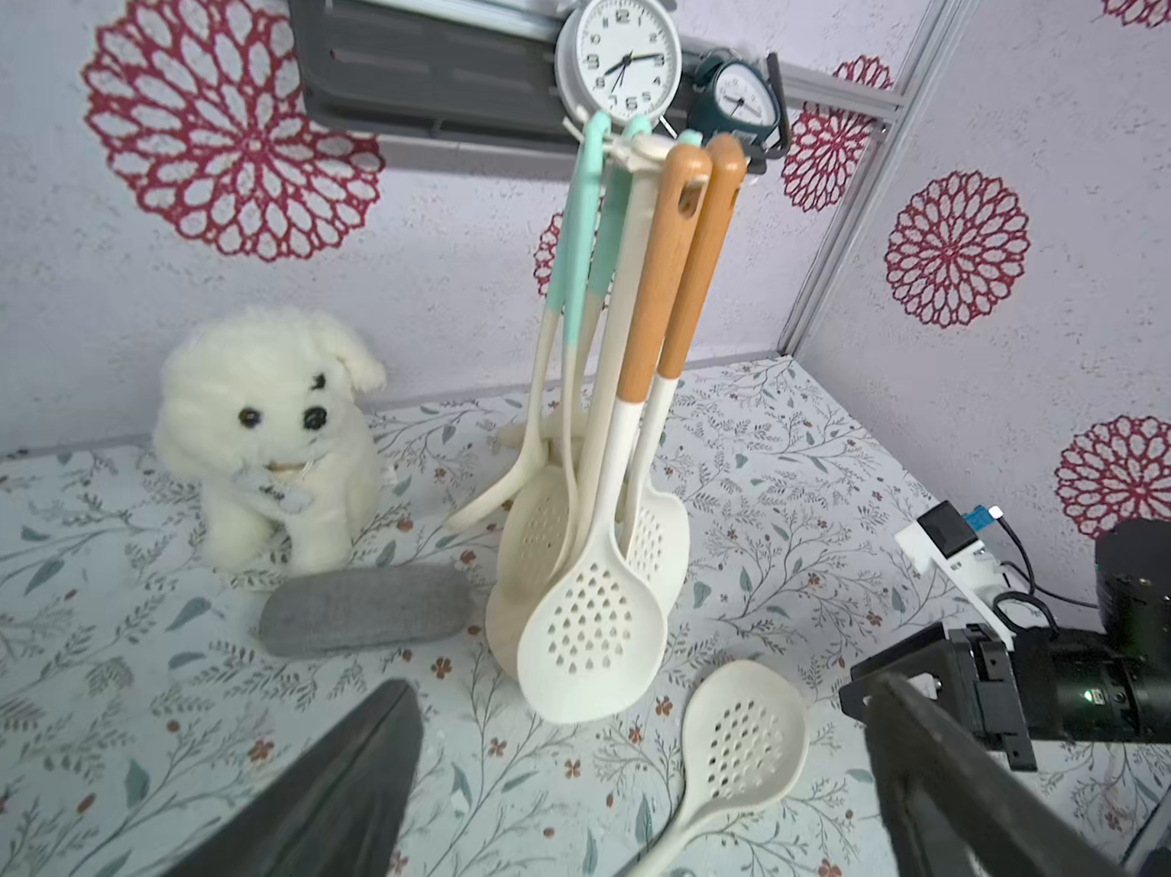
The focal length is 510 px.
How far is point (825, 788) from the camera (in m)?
0.436
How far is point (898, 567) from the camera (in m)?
0.636
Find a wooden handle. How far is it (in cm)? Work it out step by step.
Location: (689, 166)
Edges: (628, 402), (692, 145)
Span in the image = sqrt((692 - 628)**2 + (402 - 145)**2) = 265 px
Physical span ~ 12.3 cm
Distance from the camera = focal length * physical span / span in the image = 510 * 12.3 / 265 = 23.7 cm
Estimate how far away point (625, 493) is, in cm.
36.2
